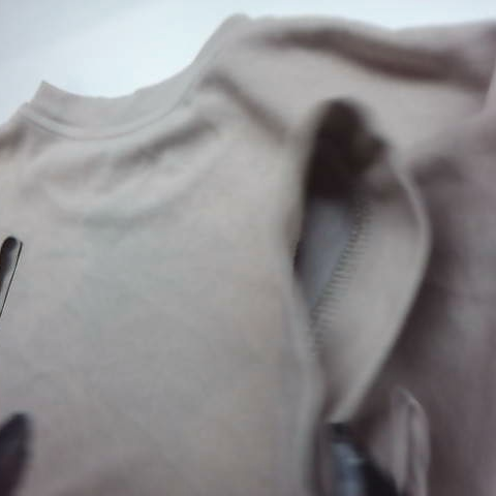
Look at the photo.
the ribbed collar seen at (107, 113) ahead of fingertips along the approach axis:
23.0 cm
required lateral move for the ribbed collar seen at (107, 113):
Left
